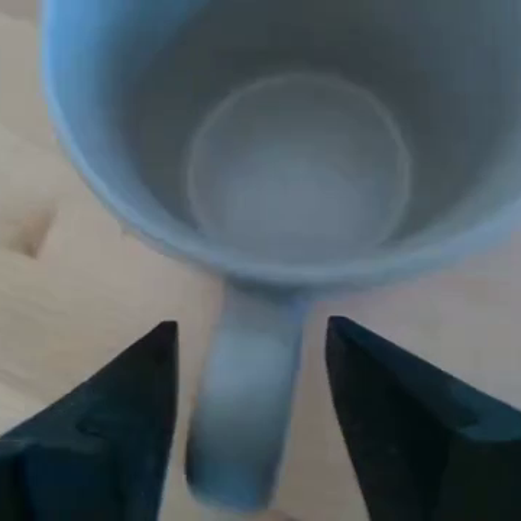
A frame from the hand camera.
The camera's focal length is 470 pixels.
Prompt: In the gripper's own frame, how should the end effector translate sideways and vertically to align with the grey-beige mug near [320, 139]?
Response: Right by 2.7 cm; up by 3.9 cm

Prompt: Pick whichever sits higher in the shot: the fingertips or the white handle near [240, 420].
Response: The fingertips

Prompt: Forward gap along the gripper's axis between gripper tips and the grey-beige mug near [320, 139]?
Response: About 6.7 cm

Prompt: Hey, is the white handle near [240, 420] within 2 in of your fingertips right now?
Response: Yes

